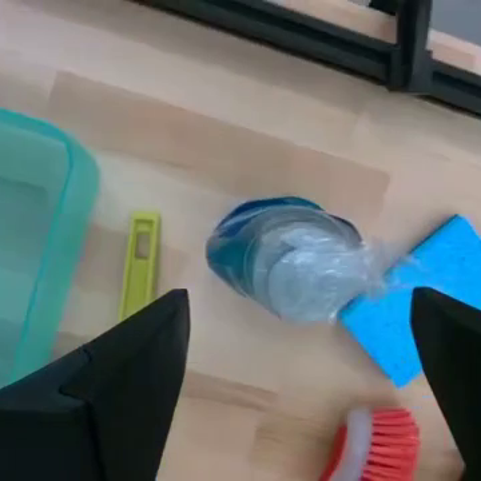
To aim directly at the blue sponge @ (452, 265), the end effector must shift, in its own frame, down.
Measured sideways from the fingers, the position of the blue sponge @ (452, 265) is 10.6 cm to the right.
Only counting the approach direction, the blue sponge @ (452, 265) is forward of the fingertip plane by 16.1 cm.
